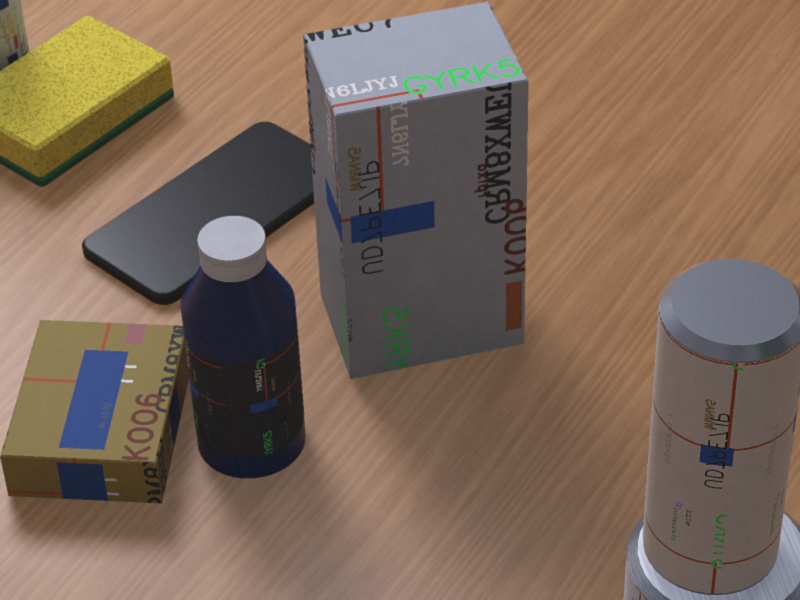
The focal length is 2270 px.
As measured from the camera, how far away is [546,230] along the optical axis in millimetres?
1205

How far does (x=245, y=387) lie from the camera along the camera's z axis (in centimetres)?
103.8

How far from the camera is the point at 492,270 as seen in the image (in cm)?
110.2

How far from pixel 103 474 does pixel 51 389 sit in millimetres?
56

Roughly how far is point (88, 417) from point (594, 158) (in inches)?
13.22

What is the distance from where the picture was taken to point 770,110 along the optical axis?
1.275 meters

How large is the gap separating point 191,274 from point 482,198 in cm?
18.4

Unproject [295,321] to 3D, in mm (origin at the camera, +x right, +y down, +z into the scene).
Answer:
(-48, 10, 1041)

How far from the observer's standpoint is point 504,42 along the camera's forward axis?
104.9cm

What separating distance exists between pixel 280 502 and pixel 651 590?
0.241m

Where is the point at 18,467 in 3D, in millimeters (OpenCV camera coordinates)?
(-178, 78, 1060)

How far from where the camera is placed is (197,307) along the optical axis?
102.2cm

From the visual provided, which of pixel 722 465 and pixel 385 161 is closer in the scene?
pixel 722 465

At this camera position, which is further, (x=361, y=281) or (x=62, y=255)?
(x=62, y=255)

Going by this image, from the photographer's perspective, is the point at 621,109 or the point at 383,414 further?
the point at 621,109

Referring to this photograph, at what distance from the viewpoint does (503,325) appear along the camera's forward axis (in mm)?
1129

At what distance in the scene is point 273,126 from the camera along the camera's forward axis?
1263 mm
